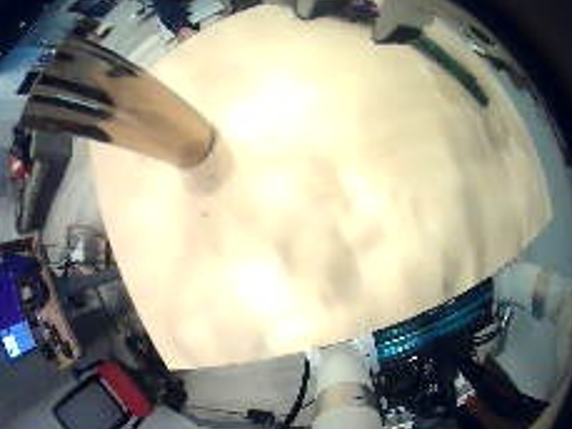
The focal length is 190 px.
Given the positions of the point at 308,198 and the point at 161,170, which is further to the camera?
the point at 161,170

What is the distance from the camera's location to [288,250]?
11.46 inches

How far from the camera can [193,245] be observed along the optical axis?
310mm

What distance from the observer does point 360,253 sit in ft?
0.914

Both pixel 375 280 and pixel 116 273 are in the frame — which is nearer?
pixel 375 280

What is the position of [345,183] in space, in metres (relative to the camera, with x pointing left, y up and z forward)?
(-0.090, 0.049, 0.290)

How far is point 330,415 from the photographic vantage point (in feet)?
0.451

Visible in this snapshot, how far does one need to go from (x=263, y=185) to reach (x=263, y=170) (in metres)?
0.024

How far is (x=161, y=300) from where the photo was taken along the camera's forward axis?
12.24 inches

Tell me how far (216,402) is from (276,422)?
56.6 centimetres

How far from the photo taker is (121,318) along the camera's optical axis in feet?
3.642

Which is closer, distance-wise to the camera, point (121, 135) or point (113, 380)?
point (121, 135)

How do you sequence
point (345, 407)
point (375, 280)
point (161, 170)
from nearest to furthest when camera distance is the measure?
point (345, 407) → point (375, 280) → point (161, 170)

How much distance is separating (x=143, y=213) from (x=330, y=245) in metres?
0.372

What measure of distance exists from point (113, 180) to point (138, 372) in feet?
4.622

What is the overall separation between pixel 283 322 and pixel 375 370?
9.42 inches

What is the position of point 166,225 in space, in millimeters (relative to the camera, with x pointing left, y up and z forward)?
(230, -11, 319)

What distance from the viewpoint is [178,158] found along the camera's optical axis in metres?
0.267

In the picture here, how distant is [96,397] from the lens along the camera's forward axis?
0.391 meters

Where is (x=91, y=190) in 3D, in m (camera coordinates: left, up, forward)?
(1.911, 0.412, 1.303)

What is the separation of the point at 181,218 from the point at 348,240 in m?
0.292

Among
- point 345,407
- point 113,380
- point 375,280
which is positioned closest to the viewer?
point 345,407

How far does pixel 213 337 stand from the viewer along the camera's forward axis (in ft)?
0.959
